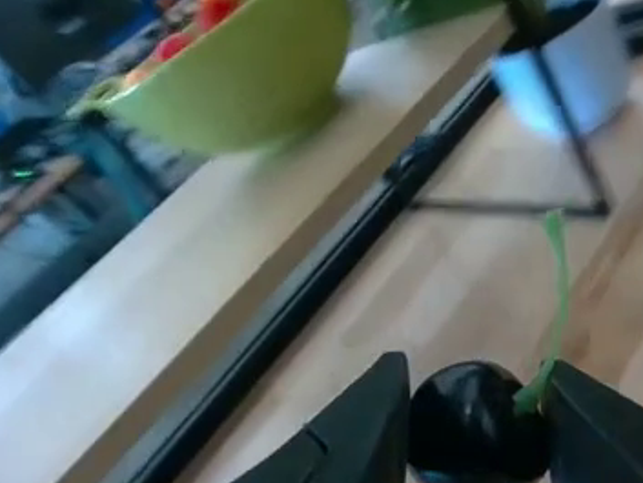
Find the depth of the point at column 483, row 8.
0.317 meters
At what distance from the camera does the point at column 286, row 392 appear?
0.432 meters
How far is the point at column 642, row 245 from me, looking through this camera?
0.316 meters
What's the 3D distance the point at column 580, row 462 to the point at column 479, row 349?
0.271 meters
How far from the camera would you say the point at column 580, row 462 is?
0.076 meters
Estimate the camera's range to the point at column 62, row 90.
2.858 meters
